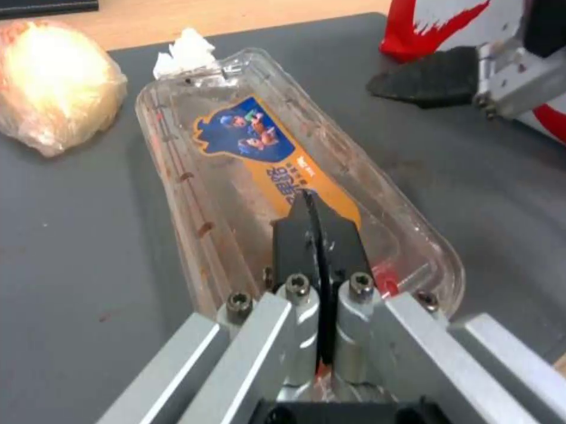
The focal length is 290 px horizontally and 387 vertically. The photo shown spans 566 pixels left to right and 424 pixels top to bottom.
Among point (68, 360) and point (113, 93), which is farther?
point (113, 93)

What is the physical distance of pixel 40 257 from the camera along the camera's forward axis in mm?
157

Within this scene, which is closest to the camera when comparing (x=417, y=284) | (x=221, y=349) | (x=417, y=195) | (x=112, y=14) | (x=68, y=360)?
(x=221, y=349)

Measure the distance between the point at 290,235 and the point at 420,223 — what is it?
0.358ft

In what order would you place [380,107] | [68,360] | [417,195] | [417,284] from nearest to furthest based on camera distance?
[68,360], [417,284], [417,195], [380,107]

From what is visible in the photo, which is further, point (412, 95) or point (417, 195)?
point (417, 195)

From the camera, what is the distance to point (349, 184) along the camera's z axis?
0.214 m

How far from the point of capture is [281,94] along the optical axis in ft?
0.907

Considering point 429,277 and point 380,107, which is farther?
point 380,107

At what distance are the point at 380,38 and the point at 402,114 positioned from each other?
0.556 ft

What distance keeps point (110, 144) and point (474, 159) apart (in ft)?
0.927

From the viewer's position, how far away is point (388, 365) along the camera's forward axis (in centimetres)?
8.4

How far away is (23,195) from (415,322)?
230mm

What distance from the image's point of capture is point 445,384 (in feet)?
0.210

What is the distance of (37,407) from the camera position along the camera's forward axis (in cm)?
11.5

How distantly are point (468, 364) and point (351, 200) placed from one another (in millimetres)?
143

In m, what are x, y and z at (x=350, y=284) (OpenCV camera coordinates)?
(0.022, 0.018, 0.096)

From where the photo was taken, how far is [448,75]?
0.528 feet

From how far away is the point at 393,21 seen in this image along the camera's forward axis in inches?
13.28

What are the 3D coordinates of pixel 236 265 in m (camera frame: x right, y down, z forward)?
(-0.027, 0.023, 0.168)

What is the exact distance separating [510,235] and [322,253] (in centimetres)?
14.3

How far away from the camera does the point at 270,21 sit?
1.372 feet

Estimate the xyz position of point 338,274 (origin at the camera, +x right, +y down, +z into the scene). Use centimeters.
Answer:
(2.0, 1.7, 10.4)
